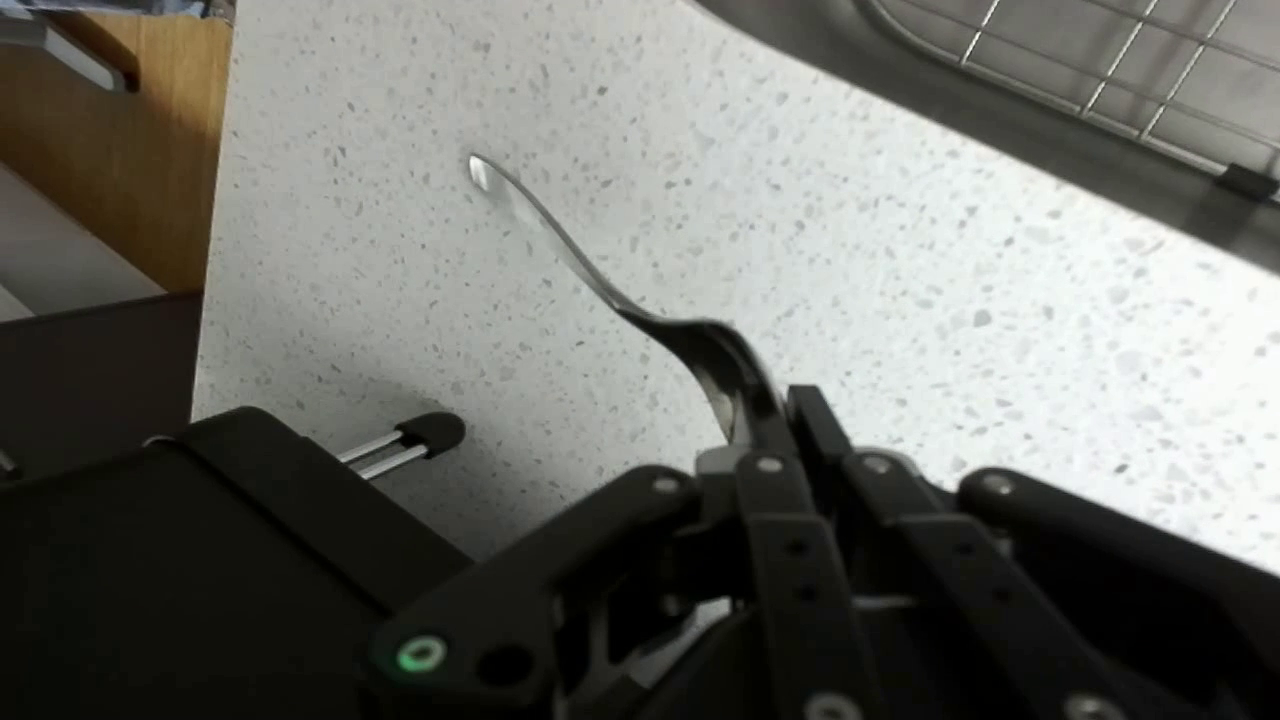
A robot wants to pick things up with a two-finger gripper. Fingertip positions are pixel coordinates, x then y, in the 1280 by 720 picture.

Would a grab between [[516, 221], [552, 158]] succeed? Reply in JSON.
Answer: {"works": false, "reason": "slips"}

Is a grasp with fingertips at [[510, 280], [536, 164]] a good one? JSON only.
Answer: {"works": false, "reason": "slips"}

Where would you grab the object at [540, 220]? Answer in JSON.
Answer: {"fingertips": [[561, 314], [617, 193]]}

